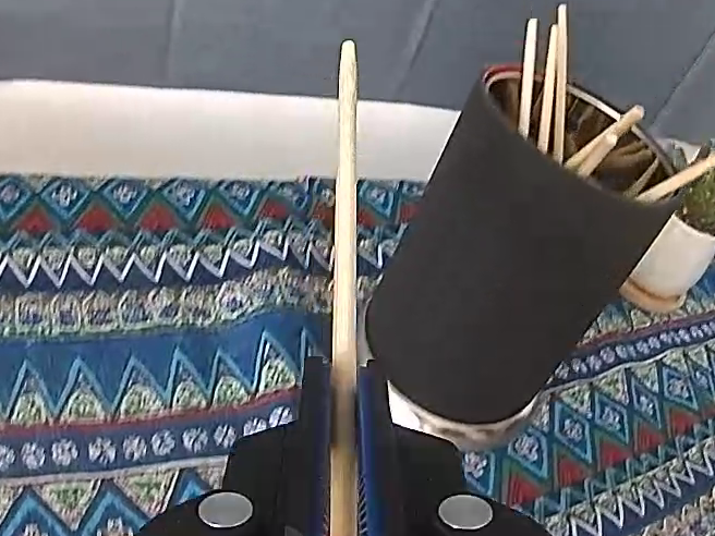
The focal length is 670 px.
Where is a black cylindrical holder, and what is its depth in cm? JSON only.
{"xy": [512, 254], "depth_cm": 26.8}
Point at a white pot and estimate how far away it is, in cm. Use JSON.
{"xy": [681, 254], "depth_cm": 45.0}
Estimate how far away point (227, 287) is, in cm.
36.7
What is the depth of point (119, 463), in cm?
26.8
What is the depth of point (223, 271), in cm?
37.6
